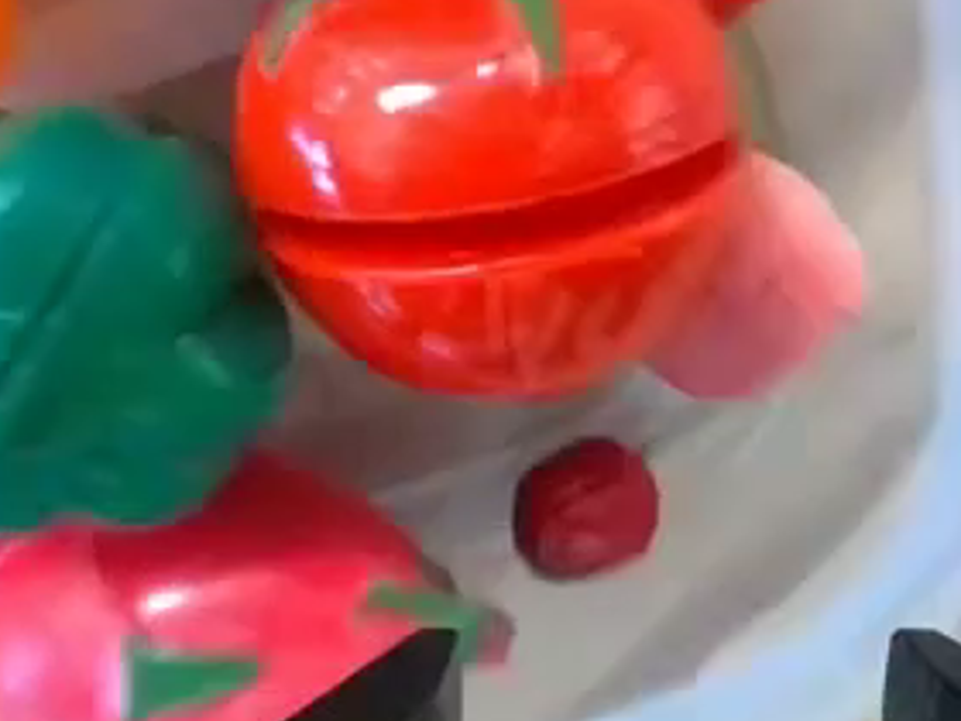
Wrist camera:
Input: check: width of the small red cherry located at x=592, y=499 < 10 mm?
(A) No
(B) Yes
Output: A
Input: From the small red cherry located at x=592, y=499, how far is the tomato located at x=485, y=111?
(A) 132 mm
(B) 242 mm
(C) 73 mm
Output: C
